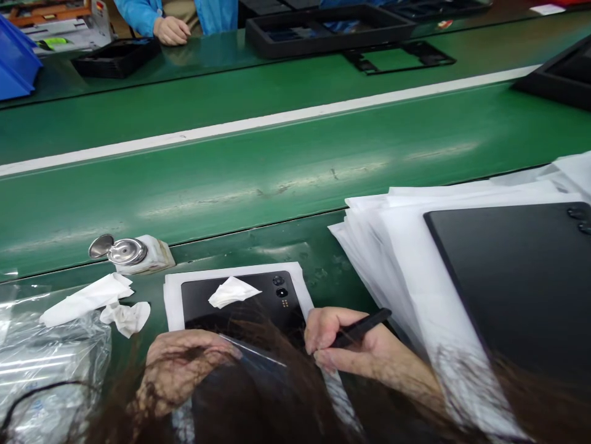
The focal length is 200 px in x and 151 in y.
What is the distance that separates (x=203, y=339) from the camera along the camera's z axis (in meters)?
0.188

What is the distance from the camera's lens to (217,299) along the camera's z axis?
0.249 metres

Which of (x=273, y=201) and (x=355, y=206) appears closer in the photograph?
(x=355, y=206)

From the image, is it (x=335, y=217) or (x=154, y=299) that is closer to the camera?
(x=154, y=299)

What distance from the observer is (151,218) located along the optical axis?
284 mm

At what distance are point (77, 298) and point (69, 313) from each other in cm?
2.6

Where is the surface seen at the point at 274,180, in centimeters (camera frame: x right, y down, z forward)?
(-3.9, -10.5, 38.6)

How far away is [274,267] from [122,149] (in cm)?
44.6

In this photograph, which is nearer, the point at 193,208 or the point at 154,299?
the point at 154,299

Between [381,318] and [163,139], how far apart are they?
0.529 meters

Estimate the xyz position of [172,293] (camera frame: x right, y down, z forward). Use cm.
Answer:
(-16.6, 13.6, 23.9)

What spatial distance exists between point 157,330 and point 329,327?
0.740 ft

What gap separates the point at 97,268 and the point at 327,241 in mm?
370

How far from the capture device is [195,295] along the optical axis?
24.4 cm

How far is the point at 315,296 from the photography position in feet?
1.049

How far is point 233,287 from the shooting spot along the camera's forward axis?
0.261 meters

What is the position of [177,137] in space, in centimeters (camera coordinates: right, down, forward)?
(-25.2, -25.2, 37.1)

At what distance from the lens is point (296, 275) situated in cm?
30.7

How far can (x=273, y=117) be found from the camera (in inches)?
17.96

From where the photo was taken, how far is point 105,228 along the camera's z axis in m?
0.255

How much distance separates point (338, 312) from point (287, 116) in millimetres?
503
